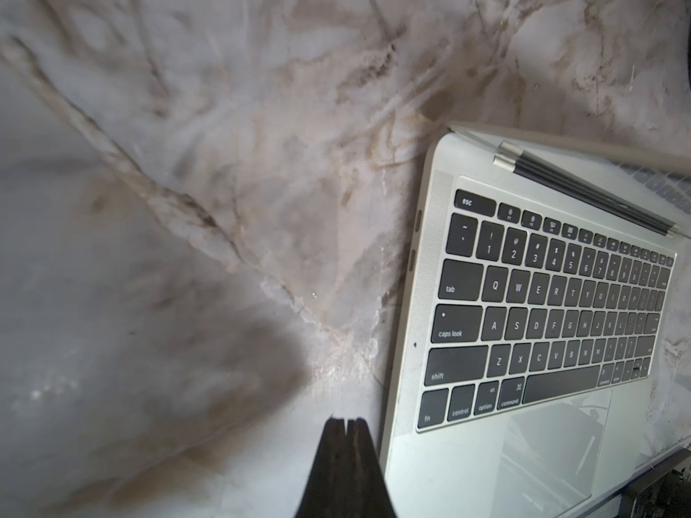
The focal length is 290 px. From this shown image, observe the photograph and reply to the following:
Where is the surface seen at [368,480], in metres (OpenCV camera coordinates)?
(0.005, 0.048, 0.065)

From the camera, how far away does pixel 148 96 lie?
7.9 centimetres

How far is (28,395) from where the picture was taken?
73mm

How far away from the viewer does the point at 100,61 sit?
74mm

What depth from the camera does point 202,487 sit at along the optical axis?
9.4cm

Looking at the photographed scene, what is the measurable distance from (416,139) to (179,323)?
10.7cm

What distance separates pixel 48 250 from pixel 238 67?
0.222ft

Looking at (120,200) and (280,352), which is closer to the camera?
(120,200)

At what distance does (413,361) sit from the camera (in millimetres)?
125

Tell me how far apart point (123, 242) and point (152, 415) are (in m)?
0.048

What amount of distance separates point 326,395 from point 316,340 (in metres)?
0.022

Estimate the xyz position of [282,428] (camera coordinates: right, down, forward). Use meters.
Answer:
(-0.023, 0.059, 0.105)

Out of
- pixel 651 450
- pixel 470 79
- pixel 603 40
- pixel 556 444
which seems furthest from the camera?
pixel 651 450

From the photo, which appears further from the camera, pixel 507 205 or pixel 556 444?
pixel 556 444

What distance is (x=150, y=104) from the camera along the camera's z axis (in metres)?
0.079

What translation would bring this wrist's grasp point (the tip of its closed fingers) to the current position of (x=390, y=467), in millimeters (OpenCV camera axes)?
(19, 34, 34)

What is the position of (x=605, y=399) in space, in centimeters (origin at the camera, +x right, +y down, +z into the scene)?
(21.1, 10.7, 23.0)

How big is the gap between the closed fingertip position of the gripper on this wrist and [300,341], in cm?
3.3

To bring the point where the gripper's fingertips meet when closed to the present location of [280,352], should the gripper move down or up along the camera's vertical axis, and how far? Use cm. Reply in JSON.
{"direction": "up", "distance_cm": 2.3}

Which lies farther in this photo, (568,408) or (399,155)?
(568,408)

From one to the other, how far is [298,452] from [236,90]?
4.69 inches

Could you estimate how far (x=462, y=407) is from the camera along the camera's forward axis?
0.144 m

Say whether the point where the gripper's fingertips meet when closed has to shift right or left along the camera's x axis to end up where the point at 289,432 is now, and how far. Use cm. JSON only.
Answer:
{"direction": "left", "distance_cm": 2.2}

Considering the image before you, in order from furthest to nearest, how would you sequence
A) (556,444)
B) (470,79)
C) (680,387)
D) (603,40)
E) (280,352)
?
(680,387) → (556,444) → (603,40) → (470,79) → (280,352)

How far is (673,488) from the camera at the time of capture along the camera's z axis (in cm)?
31.1

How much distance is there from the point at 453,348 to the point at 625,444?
28.1 cm

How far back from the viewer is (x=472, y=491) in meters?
0.158
